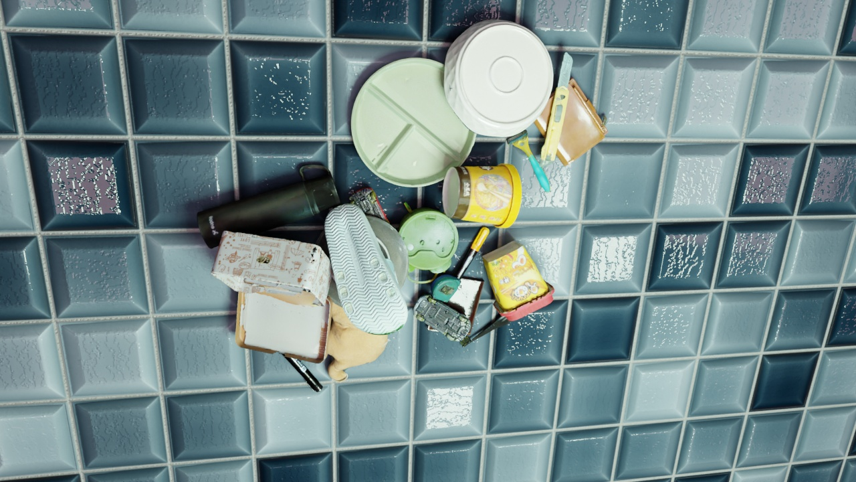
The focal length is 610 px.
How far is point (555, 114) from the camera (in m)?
1.115
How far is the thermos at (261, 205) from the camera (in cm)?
109.2
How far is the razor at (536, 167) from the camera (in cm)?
117.0
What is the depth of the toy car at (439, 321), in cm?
122.1
